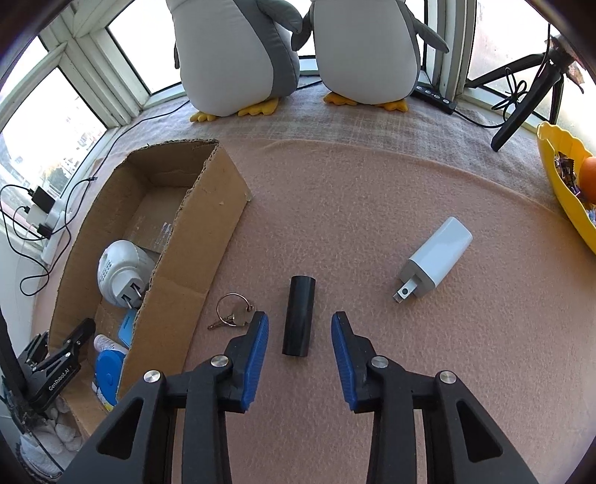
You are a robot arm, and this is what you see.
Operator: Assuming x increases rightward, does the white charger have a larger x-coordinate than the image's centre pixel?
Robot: yes
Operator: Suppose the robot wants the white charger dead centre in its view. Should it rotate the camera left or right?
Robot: right
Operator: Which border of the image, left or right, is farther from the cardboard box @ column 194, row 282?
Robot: right
